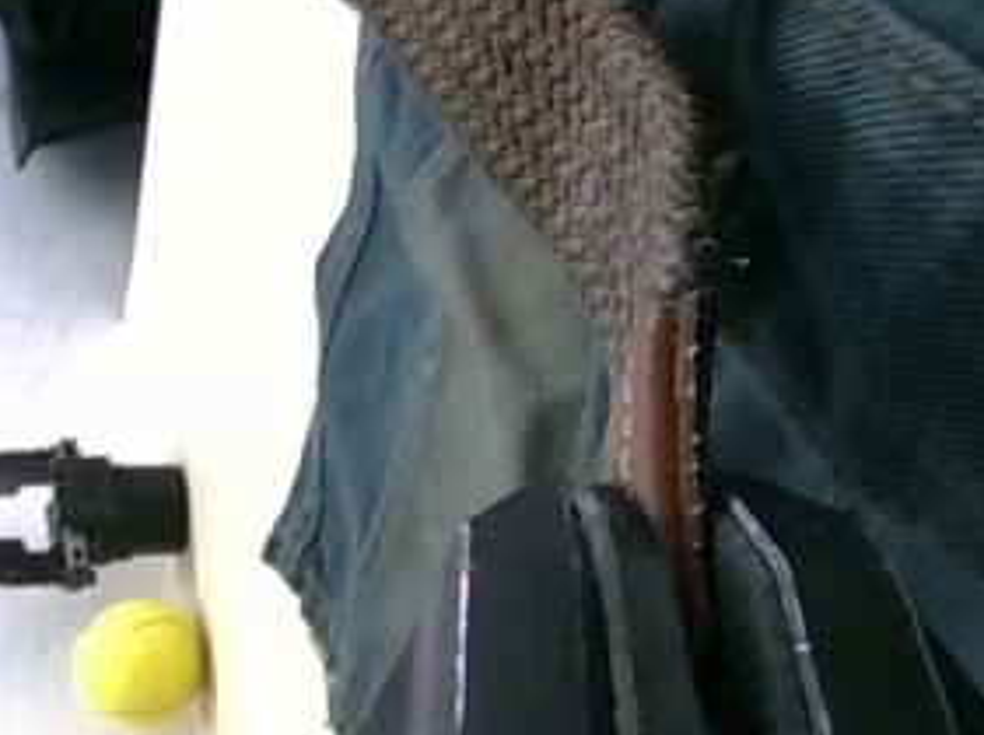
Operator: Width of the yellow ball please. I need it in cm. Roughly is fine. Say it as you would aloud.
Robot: Six centimetres.
